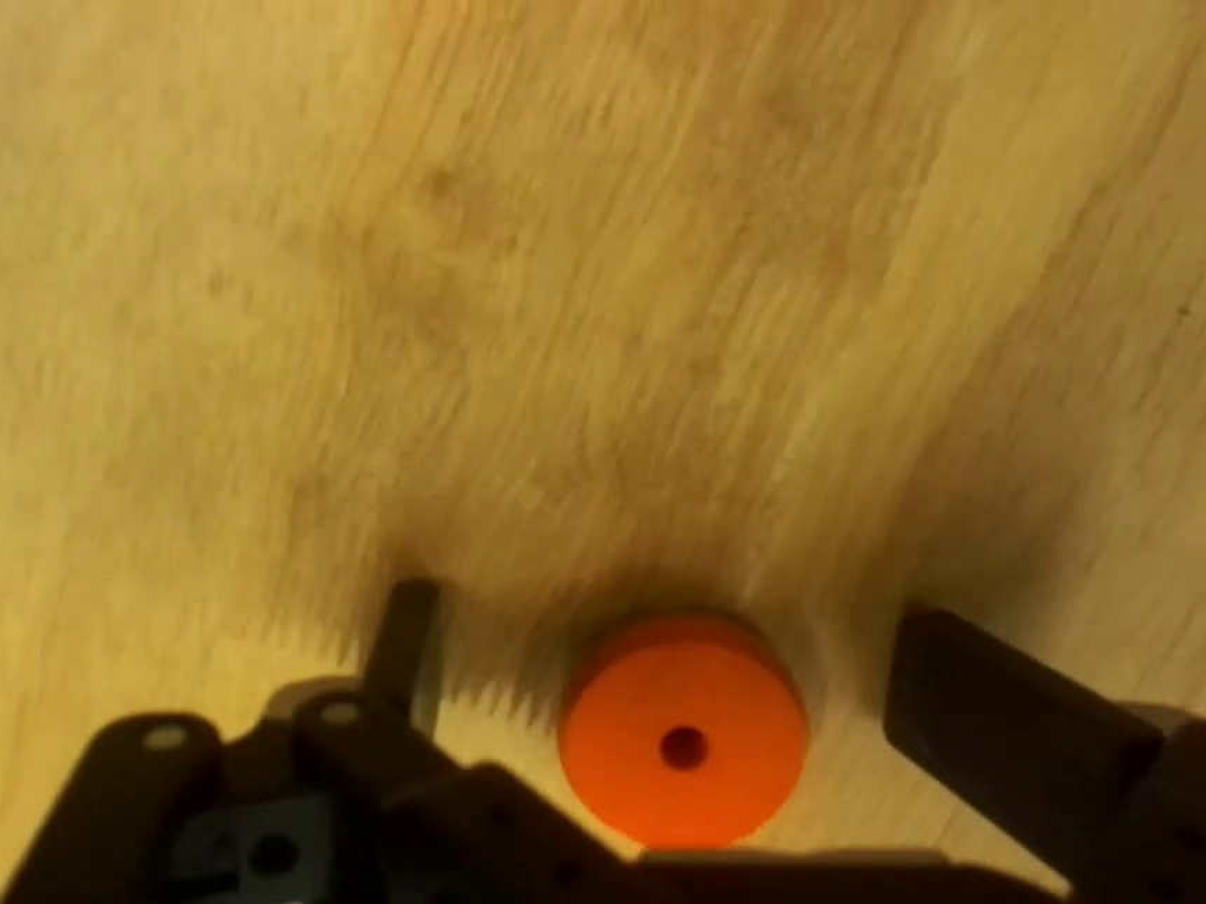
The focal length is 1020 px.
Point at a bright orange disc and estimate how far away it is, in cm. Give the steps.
Location: (684, 720)
Endpoints: (635, 838), (741, 627)
Span in pixels = √((741 - 635)² + (838 - 627)²) = 236 px
Actual span ≈ 3.6 cm
Depth = focal length · actual span / span in pixels = 1020 · 3.6 / 236 = 15.6 cm
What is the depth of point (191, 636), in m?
0.164
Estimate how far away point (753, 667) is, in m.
0.145
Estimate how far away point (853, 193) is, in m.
0.134
